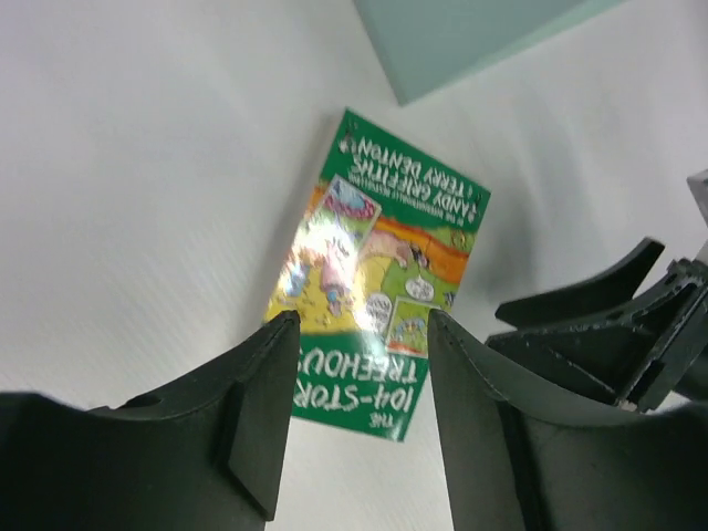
- Where's the green book @ <387, 232> relative to the claw, left or right?
= right
- remaining fingertip advance to the green book @ <387, 232> in centimeters? Round it. Leave out the unit.
= 13
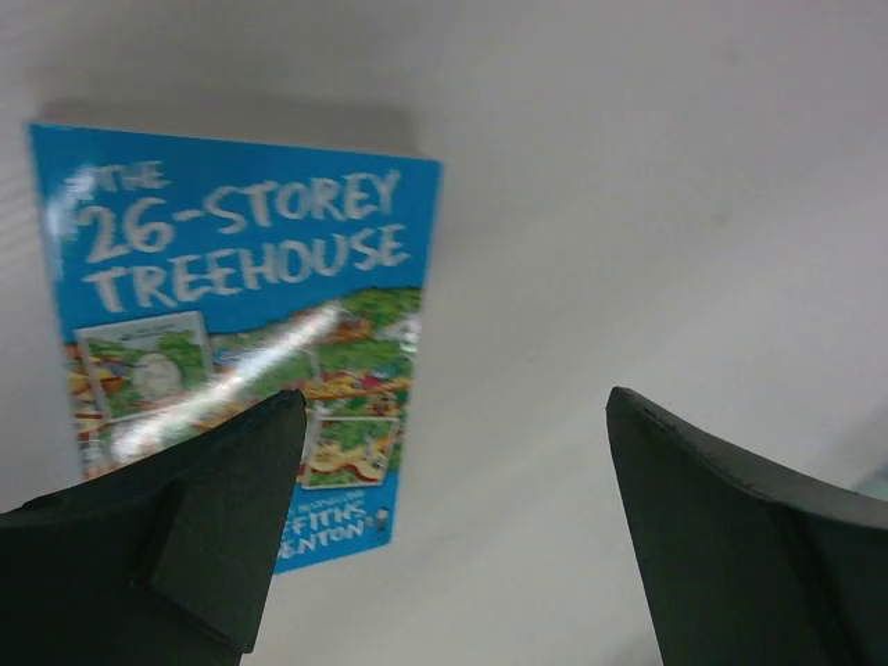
- Where's the blue book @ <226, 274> relative to the claw, left or right?
= left
- remaining fingertip advance to the blue book in centimeters? Round it. Leave out the unit.
= 6
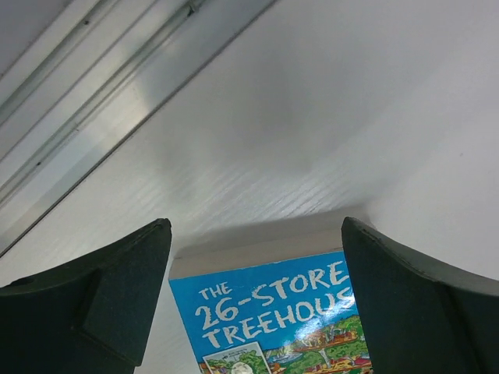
- Where's the blue book relative to the claw, left or right?
= right
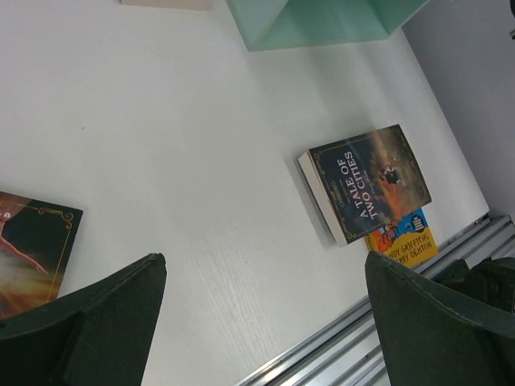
- Where's the dark book @ <364, 178> relative to the claw, left or right?
= right
